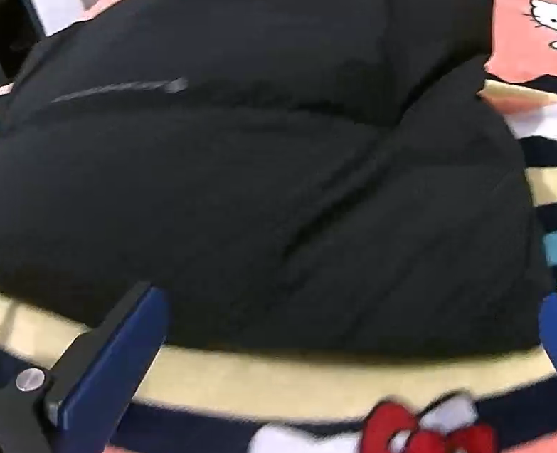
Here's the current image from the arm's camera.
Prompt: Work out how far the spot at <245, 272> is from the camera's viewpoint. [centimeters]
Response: 21.6 cm

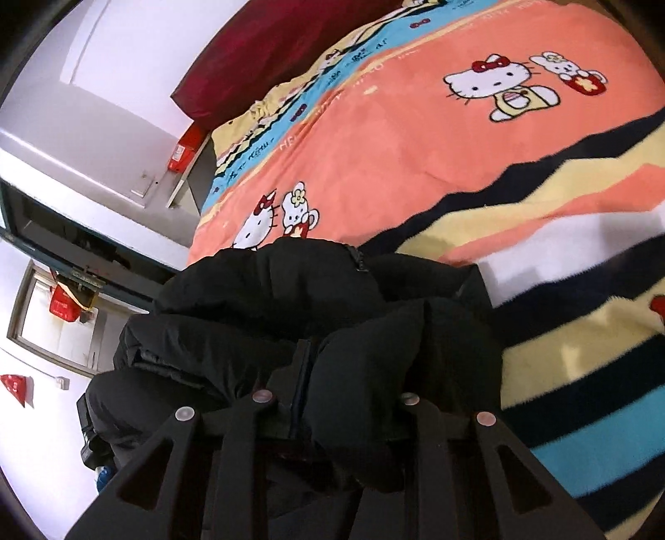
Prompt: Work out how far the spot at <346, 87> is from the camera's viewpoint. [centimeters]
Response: 52.2 cm

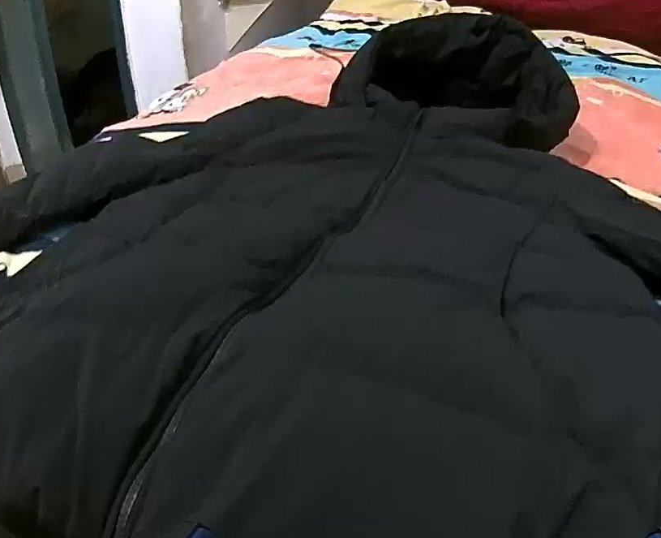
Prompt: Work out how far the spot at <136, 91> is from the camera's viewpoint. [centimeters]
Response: 155.6 cm

